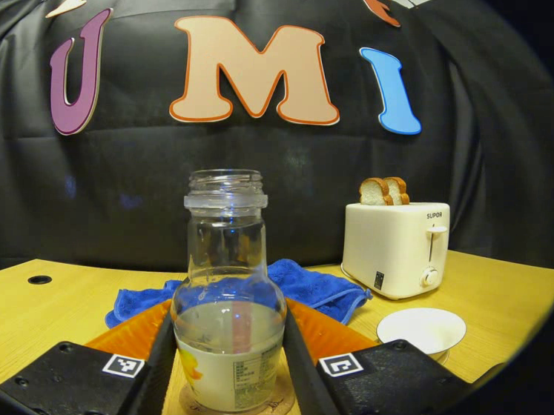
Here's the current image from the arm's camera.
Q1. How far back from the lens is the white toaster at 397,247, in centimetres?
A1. Roughly 30.8 centimetres.

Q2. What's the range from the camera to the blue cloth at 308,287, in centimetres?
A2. Estimated at 31.3 centimetres.

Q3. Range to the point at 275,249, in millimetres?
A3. The camera is 477 millimetres from the point at 275,249.

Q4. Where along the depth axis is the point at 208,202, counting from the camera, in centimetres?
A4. I'd estimate 9.6 centimetres.

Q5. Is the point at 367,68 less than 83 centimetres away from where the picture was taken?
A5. yes

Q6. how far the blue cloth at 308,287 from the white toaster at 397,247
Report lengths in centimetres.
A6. Approximately 14.2 centimetres.

